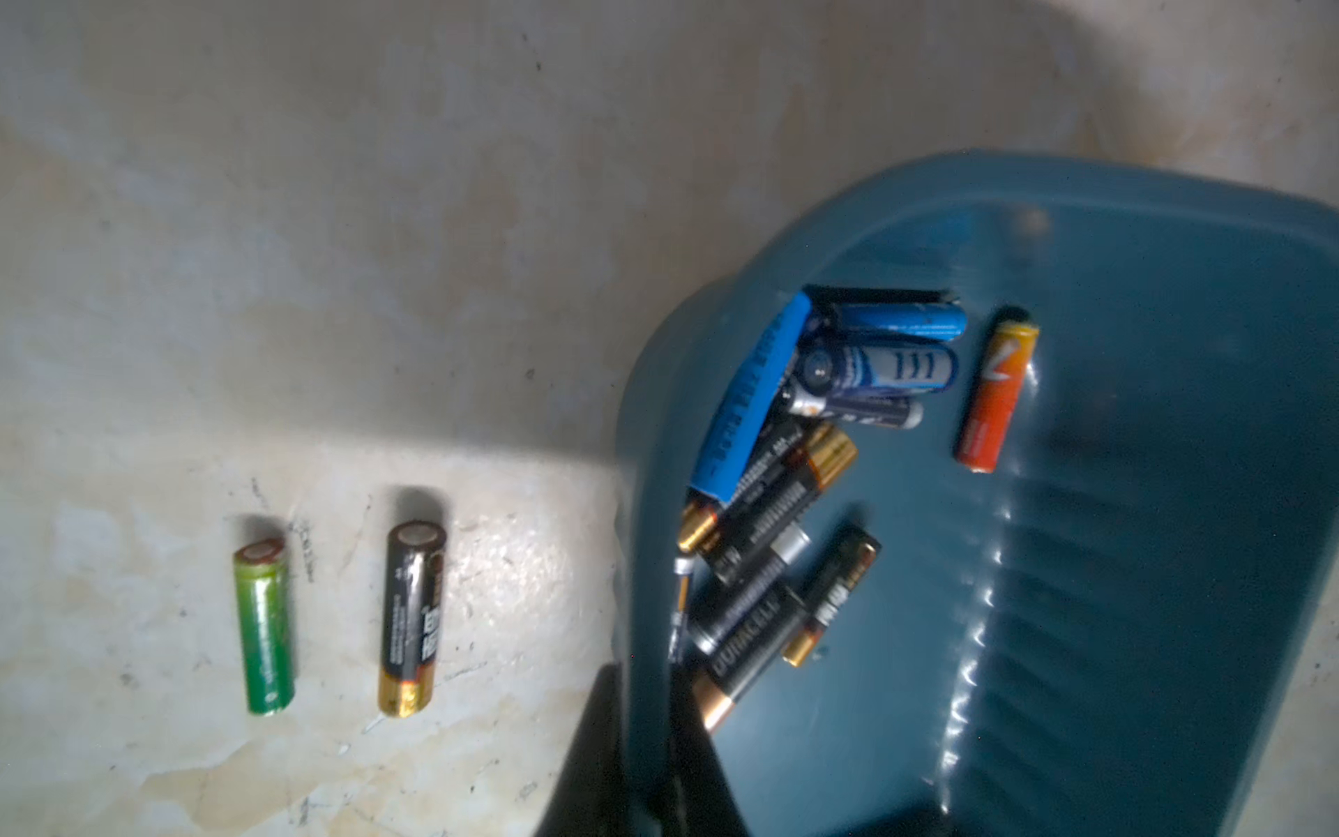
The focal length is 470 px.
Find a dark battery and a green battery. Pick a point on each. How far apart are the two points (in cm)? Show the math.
Dark battery: at (415, 550), depth ~ 11.5 cm
Green battery: at (262, 559), depth ~ 11.2 cm
Gap in the image plane ~ 3.5 cm
Depth gap = 11.5 - 11.2 = 0.3 cm
Straight-line distance = sqrt(gap in the image plane**2 + depth gap**2) = sqrt(3.5**2 + 0.3**2) = 3.5 cm
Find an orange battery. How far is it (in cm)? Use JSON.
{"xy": [1011, 347], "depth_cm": 13.8}
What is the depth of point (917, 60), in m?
0.120
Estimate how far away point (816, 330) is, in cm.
12.1
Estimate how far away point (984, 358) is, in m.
0.142
